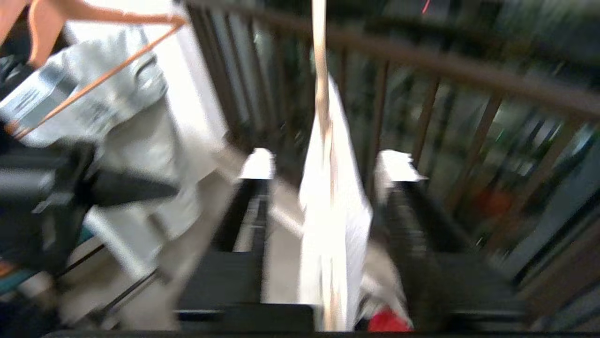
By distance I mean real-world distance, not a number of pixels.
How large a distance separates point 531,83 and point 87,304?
187.1 cm

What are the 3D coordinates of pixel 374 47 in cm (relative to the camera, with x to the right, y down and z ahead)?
(16.4, -26.8, 66.4)

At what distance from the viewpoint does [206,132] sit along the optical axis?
1.692 m

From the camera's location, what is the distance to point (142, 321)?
1.408 m

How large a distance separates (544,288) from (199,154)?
155.0 centimetres

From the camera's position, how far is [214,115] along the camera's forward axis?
1684mm

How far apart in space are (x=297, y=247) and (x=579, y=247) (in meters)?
0.939

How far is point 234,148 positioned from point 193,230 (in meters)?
0.523

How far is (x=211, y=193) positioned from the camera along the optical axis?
1.939m

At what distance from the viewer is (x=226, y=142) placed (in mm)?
1747

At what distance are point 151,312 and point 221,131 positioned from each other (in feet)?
3.186

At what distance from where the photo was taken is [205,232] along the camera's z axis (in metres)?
1.698

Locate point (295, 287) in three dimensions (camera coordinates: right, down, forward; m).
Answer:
(-0.019, 0.475, 1.245)

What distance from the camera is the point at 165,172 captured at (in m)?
1.025

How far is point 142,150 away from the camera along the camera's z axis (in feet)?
3.128

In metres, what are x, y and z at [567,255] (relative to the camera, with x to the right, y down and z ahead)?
(0.592, 0.187, 0.667)

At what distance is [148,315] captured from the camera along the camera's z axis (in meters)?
1.426
